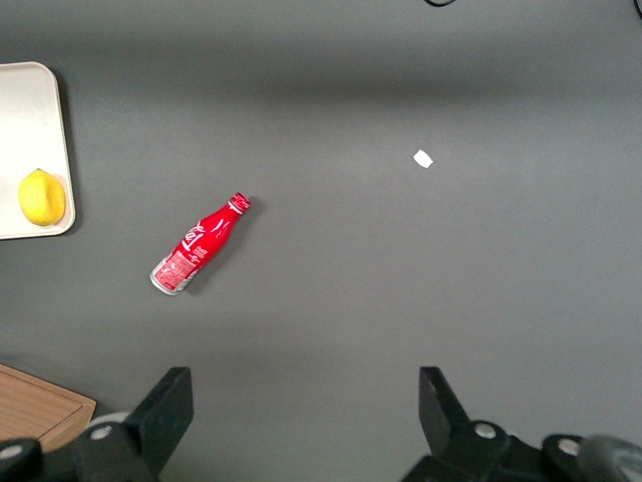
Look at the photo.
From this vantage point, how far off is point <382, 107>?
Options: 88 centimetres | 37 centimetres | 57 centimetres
57 centimetres
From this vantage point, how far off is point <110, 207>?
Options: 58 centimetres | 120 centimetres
58 centimetres
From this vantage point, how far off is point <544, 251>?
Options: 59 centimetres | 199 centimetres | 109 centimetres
59 centimetres
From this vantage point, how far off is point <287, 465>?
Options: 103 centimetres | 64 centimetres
64 centimetres
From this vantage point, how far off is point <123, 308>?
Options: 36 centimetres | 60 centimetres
60 centimetres
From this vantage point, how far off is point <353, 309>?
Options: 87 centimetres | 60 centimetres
60 centimetres
